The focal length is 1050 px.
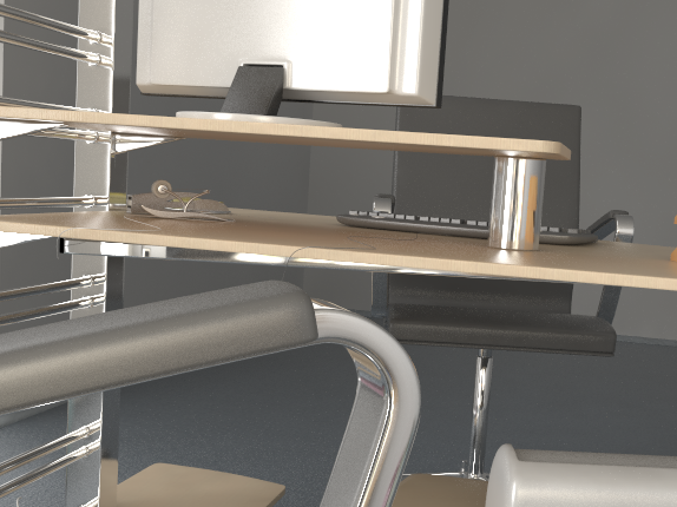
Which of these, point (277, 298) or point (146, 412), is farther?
point (146, 412)

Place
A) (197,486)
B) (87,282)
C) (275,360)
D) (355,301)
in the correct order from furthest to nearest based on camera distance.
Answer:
(355,301) → (275,360) → (197,486) → (87,282)

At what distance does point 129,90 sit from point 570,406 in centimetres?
246

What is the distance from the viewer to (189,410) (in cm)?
353

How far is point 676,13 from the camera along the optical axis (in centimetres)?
555

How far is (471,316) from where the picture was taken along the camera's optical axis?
222 cm

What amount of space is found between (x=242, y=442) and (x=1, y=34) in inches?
69.3

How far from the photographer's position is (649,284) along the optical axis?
1268 mm

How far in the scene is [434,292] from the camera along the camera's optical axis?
2.68 meters

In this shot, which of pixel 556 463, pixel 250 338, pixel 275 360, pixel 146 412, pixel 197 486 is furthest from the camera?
pixel 275 360

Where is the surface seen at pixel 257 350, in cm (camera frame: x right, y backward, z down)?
(-3, -40, 4)

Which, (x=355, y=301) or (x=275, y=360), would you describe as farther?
(x=355, y=301)

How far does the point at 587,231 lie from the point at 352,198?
4.22m

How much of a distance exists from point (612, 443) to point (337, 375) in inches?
50.5

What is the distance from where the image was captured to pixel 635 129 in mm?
5640

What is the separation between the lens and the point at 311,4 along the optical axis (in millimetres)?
1539

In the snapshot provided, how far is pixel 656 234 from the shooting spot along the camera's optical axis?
5642 millimetres

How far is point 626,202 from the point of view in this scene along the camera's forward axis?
223 inches

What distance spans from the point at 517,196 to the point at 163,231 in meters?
0.52

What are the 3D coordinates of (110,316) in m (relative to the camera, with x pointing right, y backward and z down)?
(-0.09, -0.40, 0.02)

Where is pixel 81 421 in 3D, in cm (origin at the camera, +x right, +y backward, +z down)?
(-49, -202, 32)

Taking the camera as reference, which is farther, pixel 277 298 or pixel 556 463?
pixel 556 463

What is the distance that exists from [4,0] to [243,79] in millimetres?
1812
